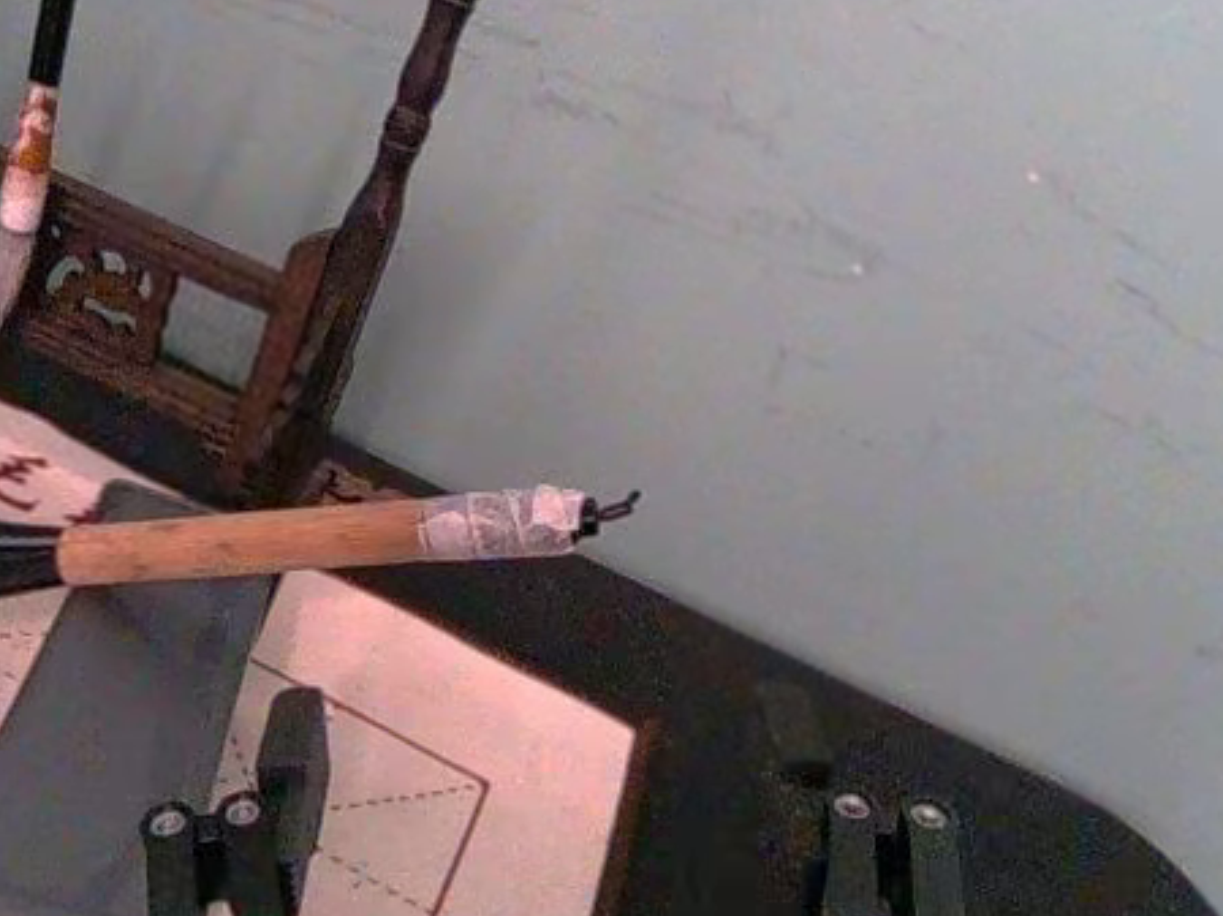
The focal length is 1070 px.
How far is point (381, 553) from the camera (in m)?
0.222
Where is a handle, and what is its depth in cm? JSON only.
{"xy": [517, 523], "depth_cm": 21.7}
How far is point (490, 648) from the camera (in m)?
0.368
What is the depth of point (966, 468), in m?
0.398
